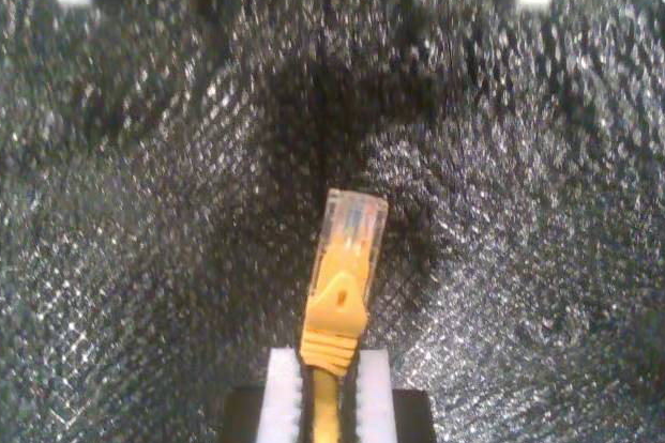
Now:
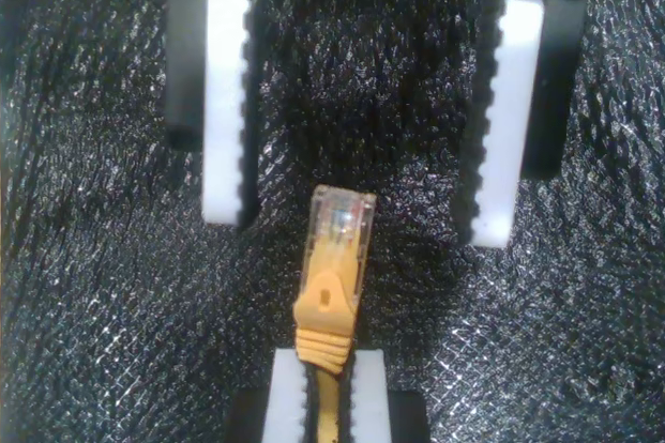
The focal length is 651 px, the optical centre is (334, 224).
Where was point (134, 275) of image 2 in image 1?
[75, 227]
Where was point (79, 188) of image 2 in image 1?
[14, 137]
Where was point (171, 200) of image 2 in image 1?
[111, 148]
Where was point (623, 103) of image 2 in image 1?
[579, 37]
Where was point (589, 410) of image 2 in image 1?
[544, 352]
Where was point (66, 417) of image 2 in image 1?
[12, 377]
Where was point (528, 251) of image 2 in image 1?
[482, 194]
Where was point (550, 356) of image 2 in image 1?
[504, 299]
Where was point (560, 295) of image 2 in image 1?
[514, 238]
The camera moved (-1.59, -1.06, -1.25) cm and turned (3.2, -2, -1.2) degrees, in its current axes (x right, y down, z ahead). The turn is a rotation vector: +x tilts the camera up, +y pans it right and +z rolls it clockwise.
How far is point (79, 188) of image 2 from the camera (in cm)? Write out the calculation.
In image 1: (14, 137)
Lens distortion: small
Corrected for the turn = (14, 137) rotated by (-3.2, 2, 1.2) degrees = (45, 169)
Disparity in x = 45 − 79 = -34 px
Pixels from centre = 45 − 334 = -289 px
Depth = (focal length × move right − pixels from centre × move ahead) / disparity = (651 × (-1.59) − (-289) × (-1.25)) / (-34) = (-1035.09 − 361.25) / (-34) = -1396.34 / (-34) = 41.1 cm
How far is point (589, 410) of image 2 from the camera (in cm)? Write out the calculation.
In image 1: (544, 352)
Lens distortion: small
Corrected for the turn = (544, 352) rotated by (-3.2, 2, 1.2) degrees = (569, 397)
Disparity in x = 569 − 589 = -20 px
Pixels from centre = 569 − 334 = 235 px
Depth = (focal length × move right − pixels from centre × move ahead) / disparity = (651 × (-1.59) − 235 × (-1.25)) / (-20) = (-1035.09 − (-293.75)) / (-20) = -741.34 / (-20) = 37.1 cm
